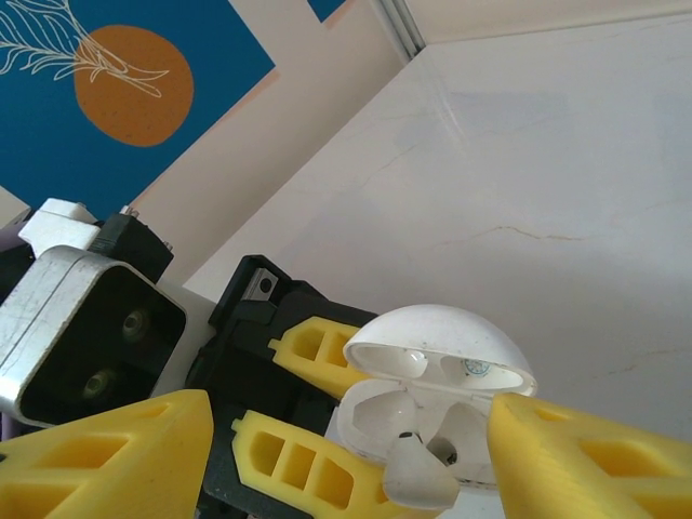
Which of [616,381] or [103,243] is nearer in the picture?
[103,243]

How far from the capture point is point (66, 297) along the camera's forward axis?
4.16 inches

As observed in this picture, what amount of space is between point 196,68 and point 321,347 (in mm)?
626

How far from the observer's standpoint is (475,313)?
0.328 metres

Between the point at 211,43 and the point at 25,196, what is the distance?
0.342 metres

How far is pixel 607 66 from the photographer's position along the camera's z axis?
1.403ft

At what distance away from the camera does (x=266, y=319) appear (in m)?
0.151

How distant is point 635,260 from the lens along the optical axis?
28.3cm

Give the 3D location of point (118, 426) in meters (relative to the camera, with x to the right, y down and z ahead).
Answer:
(-0.039, 0.029, 0.072)

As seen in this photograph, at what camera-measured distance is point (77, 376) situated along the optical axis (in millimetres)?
110

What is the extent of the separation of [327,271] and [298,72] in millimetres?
412

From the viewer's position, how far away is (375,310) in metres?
0.389

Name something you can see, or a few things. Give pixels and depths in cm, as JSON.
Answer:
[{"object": "earbud", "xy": [420, 476], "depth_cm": 9.4}, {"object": "case", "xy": [443, 340], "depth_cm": 9.9}]

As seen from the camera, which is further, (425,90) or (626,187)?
(425,90)

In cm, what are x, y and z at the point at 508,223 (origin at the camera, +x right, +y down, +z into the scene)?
(14.4, -3.0, 36.7)

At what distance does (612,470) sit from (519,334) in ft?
0.786

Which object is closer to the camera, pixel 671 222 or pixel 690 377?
pixel 690 377

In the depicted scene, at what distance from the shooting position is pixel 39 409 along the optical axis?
0.335 feet
